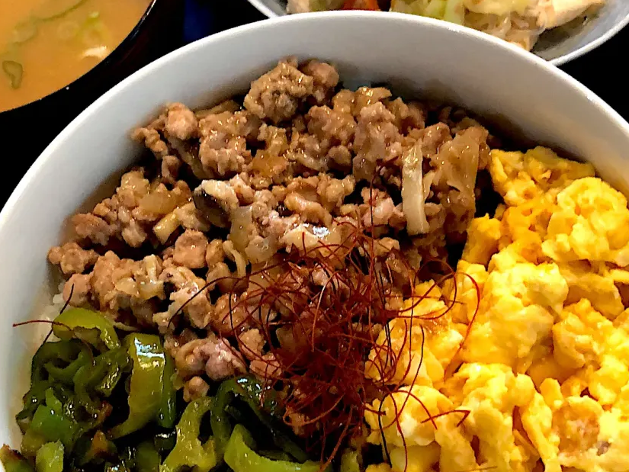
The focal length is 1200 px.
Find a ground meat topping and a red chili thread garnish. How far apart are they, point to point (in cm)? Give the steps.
Ground meat topping: at (264, 207), depth ≈ 28.9 cm
Red chili thread garnish: at (337, 333), depth ≈ 28.0 cm
Difference across the image ≈ 3.4 cm
Depth difference = 28.9 - 28.0 = 0.9 cm
Distance = √(difference across the image² + depth difference²) = √(3.4² + 0.9²) = 3.5 cm
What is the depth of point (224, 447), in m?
0.271
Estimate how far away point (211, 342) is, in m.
0.278
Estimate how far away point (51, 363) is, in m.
0.288
